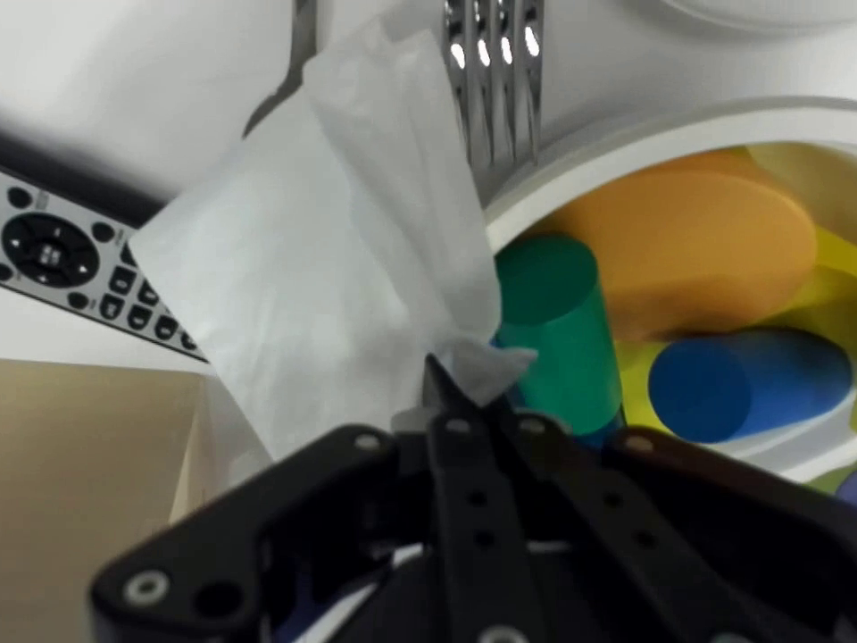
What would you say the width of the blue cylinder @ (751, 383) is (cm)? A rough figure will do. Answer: 3 cm
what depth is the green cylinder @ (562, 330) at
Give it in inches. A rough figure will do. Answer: 7 in
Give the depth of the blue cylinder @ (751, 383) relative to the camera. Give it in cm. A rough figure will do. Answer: 18 cm
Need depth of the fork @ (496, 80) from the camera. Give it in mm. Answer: 180 mm
